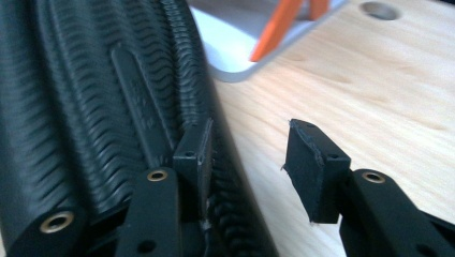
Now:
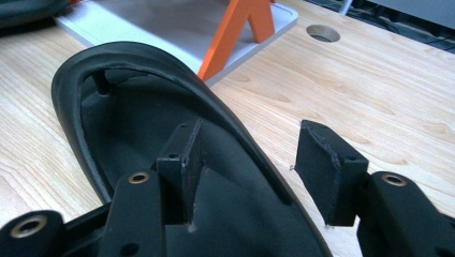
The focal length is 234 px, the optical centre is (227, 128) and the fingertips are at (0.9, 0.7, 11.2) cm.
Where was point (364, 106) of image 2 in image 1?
[433, 89]
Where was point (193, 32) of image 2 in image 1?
[245, 10]
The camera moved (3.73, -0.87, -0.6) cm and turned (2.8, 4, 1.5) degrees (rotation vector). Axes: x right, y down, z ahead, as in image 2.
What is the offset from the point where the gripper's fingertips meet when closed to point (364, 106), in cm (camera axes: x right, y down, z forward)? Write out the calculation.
Same point in image 1: (433, 89)
Lens distortion: small
Corrected for the turn = (433, 89) rotated by (-2.8, -4, -1.5) degrees = (403, 98)
Shift in x = 403 - 364 = 39 px
Pixels from centre = 403 - 227 = 176 px
Depth = (focal length * move right - pixels from centre * move ahead) / shift = (234 * 3.73 - 176 * (-0.6)) / 39 = (872.82 - (-105.6)) / 39 = 978.42 / 39 = 25.1 cm
Right of the camera = (x - centre x) * depth / focal length = (364 - 227) * 25.1 / 234 = 14.7 cm
Down from the camera = (y - centre y) * depth / focal length = (106 - 128) * 25.1 / 234 = -2.4 cm
From the fingertips = (right, down, depth) - fingertips = (14.7, -2.4, 25.1) - (0.9, 0.7, 11.2) = (13.8, -3.1, 13.9) cm
Between the fingers? no
